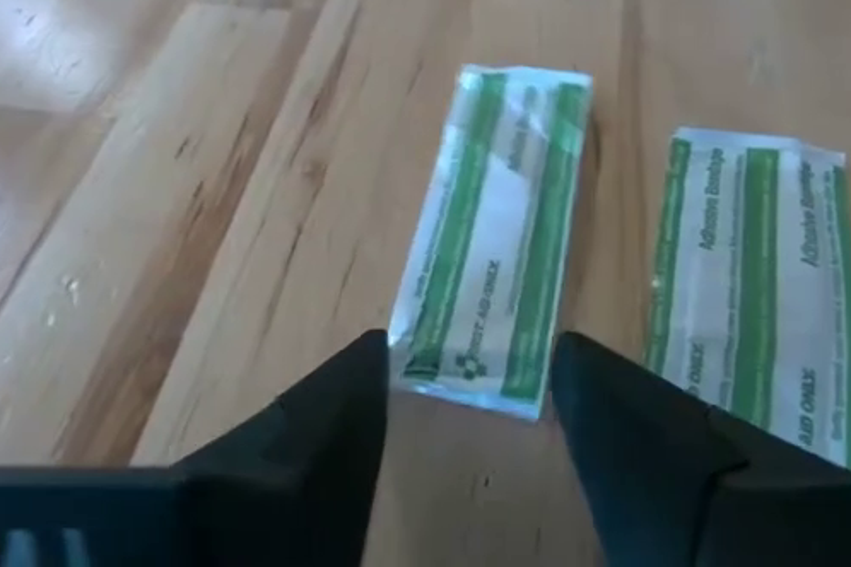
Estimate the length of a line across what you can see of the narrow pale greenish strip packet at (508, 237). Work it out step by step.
True span ≈ 2.8 cm
Opposite edges: (419, 222), (566, 247)
Span in pixels = √((566 - 419)² + (247 - 222)²) = 149 px
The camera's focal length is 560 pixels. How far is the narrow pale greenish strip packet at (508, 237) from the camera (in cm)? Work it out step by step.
Depth = focal length × true span / span in pixels = 560 × 2.8 / 149 = 10.5 cm
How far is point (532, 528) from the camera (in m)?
0.082
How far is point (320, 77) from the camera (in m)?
0.132
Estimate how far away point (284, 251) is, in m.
0.109
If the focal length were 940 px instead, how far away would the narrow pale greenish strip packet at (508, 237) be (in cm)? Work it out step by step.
Depth = focal length × true span / span in pixels = 940 × 2.8 / 149 = 17.7 cm
